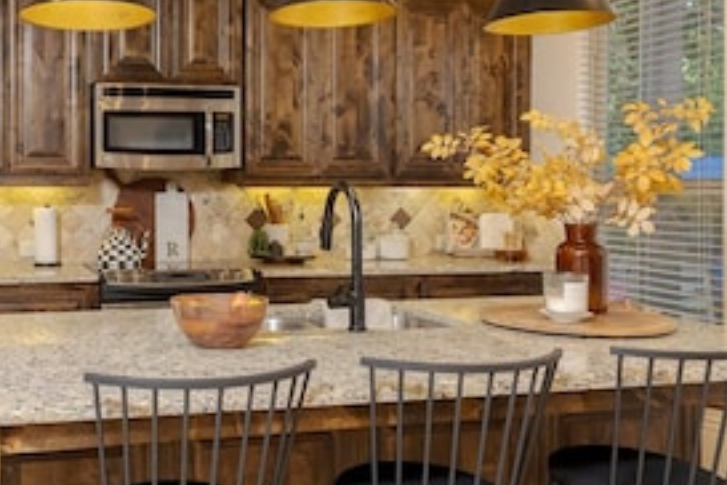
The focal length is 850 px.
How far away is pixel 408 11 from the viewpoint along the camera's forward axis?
5009mm

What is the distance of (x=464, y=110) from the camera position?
5.18m

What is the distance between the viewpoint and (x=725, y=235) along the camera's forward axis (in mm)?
4087

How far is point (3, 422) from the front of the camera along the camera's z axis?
1.55m

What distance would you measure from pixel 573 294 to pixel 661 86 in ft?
7.58

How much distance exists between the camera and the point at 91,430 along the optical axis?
1.70 metres

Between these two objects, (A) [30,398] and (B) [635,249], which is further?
(B) [635,249]

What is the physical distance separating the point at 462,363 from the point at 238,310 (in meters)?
0.57

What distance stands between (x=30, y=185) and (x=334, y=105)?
1.74 meters

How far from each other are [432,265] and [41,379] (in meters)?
3.36

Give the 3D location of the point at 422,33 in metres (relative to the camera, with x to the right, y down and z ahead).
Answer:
(0.32, -1.22, 5.05)

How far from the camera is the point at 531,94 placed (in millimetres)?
5338

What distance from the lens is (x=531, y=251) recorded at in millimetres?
5548

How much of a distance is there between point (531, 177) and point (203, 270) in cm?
213

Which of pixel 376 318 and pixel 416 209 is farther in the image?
pixel 416 209

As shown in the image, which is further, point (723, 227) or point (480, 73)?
point (480, 73)

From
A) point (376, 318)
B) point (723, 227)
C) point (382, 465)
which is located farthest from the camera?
point (723, 227)

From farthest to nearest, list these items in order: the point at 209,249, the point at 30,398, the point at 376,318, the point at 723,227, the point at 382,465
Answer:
the point at 209,249
the point at 723,227
the point at 376,318
the point at 382,465
the point at 30,398

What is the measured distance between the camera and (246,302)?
2.11 meters

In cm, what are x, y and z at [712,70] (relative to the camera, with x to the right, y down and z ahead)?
(153, -79, 417)

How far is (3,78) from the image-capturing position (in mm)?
4015

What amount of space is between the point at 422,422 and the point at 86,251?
9.35 ft

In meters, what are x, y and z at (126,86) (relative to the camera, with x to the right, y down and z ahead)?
(-1.20, -0.79, 4.14)
